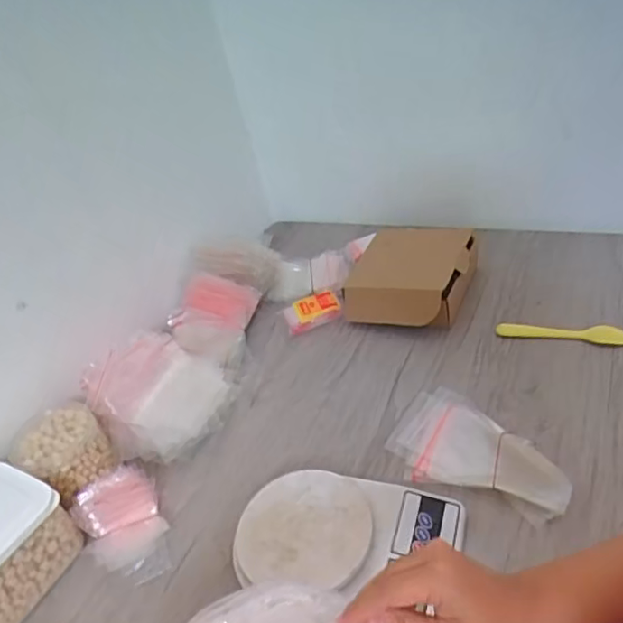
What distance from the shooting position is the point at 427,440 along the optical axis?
24.82 inches

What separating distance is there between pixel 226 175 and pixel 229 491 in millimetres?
615

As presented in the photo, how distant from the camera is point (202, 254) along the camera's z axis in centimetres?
88.6

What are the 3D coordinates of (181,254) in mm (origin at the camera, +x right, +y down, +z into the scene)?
(-209, -92, 902)

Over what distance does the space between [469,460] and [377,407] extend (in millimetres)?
141

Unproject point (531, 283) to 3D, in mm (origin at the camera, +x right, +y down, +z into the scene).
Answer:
(316, -40, 803)

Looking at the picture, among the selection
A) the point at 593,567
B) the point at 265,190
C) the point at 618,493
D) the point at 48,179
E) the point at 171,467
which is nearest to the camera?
the point at 593,567

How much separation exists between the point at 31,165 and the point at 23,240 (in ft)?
0.397

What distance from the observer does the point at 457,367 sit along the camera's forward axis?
71.7cm

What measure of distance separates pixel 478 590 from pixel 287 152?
73.8 cm

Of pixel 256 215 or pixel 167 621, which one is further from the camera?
pixel 256 215

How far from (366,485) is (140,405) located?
30.0 cm

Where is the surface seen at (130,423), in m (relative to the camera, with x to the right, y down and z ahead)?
(-0.226, 0.139, 0.698)

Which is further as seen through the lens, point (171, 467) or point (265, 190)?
point (265, 190)

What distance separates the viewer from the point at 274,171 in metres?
0.985

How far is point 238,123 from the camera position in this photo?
0.916 m

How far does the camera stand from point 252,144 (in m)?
0.933

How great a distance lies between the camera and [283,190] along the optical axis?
3.445ft

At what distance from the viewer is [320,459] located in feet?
2.167

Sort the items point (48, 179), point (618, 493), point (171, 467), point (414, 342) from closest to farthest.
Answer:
point (618, 493) < point (171, 467) < point (414, 342) < point (48, 179)

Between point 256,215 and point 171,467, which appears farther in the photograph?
point 256,215

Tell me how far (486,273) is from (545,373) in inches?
7.20

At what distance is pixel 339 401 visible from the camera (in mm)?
719
